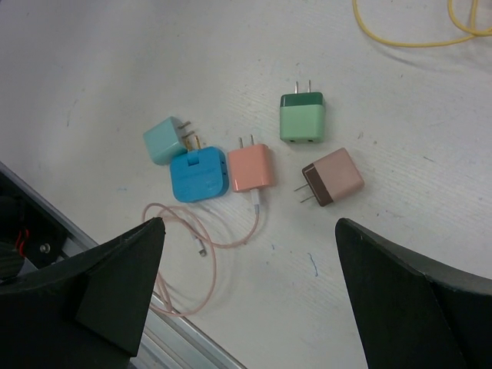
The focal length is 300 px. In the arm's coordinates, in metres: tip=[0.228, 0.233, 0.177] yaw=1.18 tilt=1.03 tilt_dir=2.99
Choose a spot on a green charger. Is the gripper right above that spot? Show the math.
Green charger: at (301, 118)
Spot straight below the gripper: (311, 224)
Error right in the image ~ -0.001 m
Error up in the image ~ 0.100 m
Image right, in the arm's axes = (cos(yaw), sin(yaw)) = (cos(1.18), sin(1.18)) = (0.381, 0.925)
Image up, in the arm's axes = (-sin(yaw), cos(yaw)) = (-0.925, 0.381)
Move = error right * image right + error up * image up = -0.001 * (0.381, 0.925) + 0.100 * (-0.925, 0.381) = (-0.093, 0.037) m
Goal = tip + move = (0.228, 0.233) + (-0.093, 0.037) = (0.135, 0.270) m
Distance to move = sqrt((-0.093)**2 + 0.037**2) = 0.100 m
Lined up (within 0.02 m)? 0.100 >= 0.02, so no
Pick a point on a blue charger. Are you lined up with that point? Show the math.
Blue charger: at (198, 177)
Spot straight below the gripper: (311, 224)
Error right in the image ~ -0.120 m
Error up in the image ~ 0.051 m
Image right, in the arm's axes = (cos(yaw), sin(yaw)) = (cos(1.18), sin(1.18)) = (0.381, 0.925)
Image up, in the arm's axes = (-sin(yaw), cos(yaw)) = (-0.925, 0.381)
Move = error right * image right + error up * image up = -0.120 * (0.381, 0.925) + 0.051 * (-0.925, 0.381) = (-0.093, -0.092) m
Goal = tip + move = (0.228, 0.233) + (-0.093, -0.092) = (0.135, 0.141) m
Distance to move = sqrt((-0.093)**2 + (-0.092)**2) = 0.131 m
Lined up (within 0.02 m)? 0.131 >= 0.02, so no
